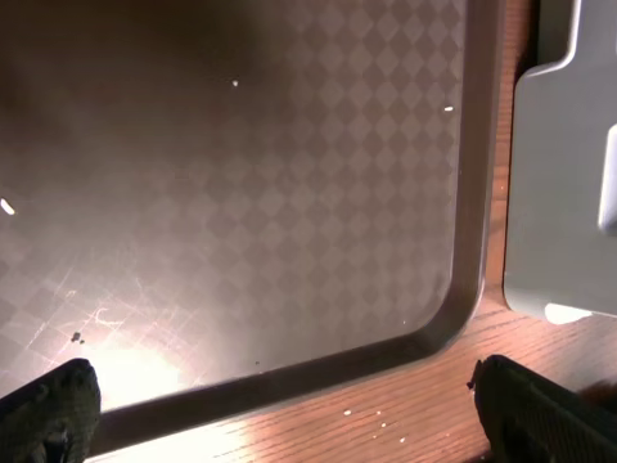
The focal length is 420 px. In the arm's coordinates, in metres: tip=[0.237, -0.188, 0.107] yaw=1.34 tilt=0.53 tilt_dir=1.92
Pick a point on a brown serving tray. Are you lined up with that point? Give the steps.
Brown serving tray: pixel (181, 178)
Where the gripper would land: (174, 265)
Offset right in the image ≈ 0.005 m
Offset up in the image ≈ 0.041 m
Image right, in the arm's axes = (cos(yaw), sin(yaw)) = (cos(1.34), sin(1.34)) = (0.229, 0.973)
Image up, in the arm's axes = (-sin(yaw), cos(yaw)) = (-0.973, 0.229)
Move = offset right × image right + offset up × image up = 0.005 × (0.229, 0.973) + 0.041 × (-0.973, 0.229) = (-0.039, 0.014) m
New position = tip + move = (0.237, -0.188) + (-0.039, 0.014) = (0.198, -0.174) m
Distance to move = √((-0.039)² + 0.014²) = 0.041 m
Lined up (within 0.02 m)? 0.041 ≥ 0.02, so no
